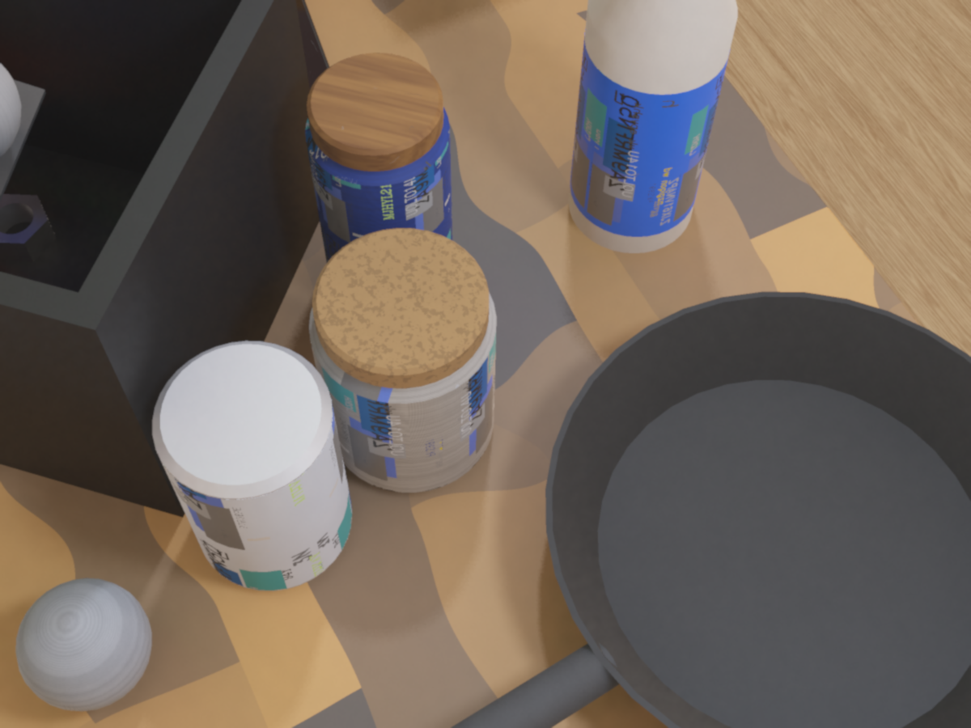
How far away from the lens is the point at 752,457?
64.6 cm

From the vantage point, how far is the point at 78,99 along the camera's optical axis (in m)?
0.69

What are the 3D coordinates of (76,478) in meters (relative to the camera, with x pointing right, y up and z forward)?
(-0.197, -0.055, 0.630)

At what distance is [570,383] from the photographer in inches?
26.43

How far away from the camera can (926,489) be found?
2.091 feet

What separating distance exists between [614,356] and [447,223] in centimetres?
10.7

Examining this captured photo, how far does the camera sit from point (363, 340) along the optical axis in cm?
54.9

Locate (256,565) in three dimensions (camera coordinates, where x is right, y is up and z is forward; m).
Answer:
(-0.102, -0.090, 0.582)

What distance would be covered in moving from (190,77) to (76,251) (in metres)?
0.13

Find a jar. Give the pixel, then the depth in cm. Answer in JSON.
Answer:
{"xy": [379, 149], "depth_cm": 57.5}

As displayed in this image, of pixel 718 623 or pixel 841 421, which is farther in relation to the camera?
pixel 841 421

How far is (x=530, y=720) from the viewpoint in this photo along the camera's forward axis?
53.2 centimetres

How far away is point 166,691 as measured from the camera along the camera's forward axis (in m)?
0.59

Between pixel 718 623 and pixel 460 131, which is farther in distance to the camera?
pixel 460 131

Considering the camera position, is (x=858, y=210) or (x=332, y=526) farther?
(x=858, y=210)

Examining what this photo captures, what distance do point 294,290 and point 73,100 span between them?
15.5 centimetres

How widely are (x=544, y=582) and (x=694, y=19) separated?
26.7 centimetres

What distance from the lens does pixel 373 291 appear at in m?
0.56

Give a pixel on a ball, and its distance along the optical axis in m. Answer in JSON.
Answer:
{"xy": [83, 645], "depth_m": 0.543}
